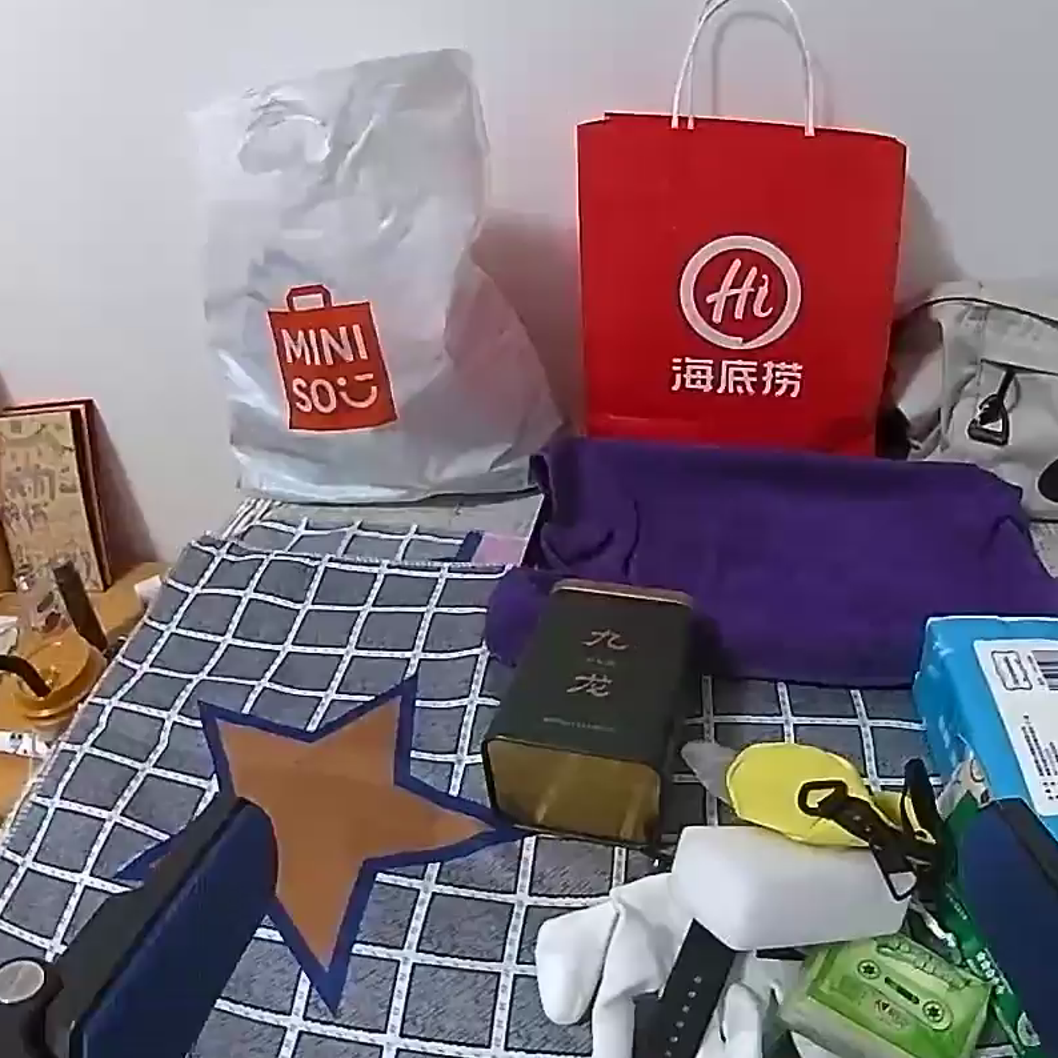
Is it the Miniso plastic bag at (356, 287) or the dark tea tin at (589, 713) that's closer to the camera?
dark tea tin
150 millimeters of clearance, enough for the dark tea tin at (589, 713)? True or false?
True.
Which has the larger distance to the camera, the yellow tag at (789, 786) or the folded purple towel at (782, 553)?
folded purple towel
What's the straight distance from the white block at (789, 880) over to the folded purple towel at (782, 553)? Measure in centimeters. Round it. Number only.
32
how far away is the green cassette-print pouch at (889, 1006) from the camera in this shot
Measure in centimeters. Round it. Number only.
26
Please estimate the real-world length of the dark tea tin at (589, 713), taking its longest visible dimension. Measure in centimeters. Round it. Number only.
13
